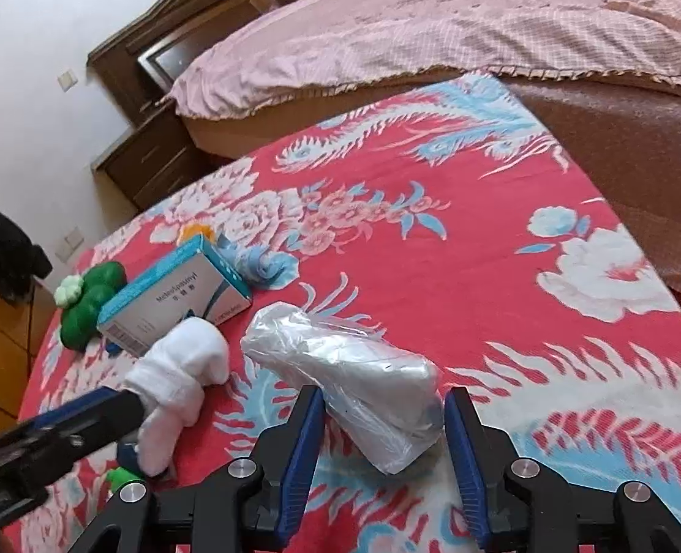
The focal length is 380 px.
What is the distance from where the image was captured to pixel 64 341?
0.28 m

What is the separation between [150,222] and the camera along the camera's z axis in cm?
38.8

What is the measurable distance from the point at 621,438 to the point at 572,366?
0.112ft

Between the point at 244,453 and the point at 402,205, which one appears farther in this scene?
the point at 402,205

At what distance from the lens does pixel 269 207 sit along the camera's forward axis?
0.28 m

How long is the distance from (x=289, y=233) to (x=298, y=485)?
0.19 meters

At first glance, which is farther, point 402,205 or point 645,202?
point 645,202

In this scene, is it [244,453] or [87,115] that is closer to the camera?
[244,453]

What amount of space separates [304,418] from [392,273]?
4.08 inches

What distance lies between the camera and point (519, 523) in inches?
2.26

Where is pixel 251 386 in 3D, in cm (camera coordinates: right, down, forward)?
(-4.5, 5.4, 17.8)

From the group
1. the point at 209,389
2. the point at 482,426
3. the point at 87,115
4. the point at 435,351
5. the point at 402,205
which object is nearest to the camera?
the point at 482,426

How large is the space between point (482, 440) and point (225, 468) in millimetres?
64

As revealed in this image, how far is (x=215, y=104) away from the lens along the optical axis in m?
1.21

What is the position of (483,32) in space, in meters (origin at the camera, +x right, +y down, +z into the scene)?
(0.232, -0.433, 0.527)

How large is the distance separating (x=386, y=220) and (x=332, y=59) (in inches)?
30.01

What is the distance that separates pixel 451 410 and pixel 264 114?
1078 millimetres

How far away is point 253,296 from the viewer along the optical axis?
0.724ft

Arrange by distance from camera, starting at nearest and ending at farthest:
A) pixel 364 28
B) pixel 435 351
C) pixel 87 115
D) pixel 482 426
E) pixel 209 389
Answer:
1. pixel 482 426
2. pixel 435 351
3. pixel 209 389
4. pixel 364 28
5. pixel 87 115

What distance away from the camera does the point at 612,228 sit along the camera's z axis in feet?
0.48

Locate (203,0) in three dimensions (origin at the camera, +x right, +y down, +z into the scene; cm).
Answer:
(-78.5, -148.0, 153.8)

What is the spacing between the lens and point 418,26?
0.65 metres

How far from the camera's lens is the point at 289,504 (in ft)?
0.23
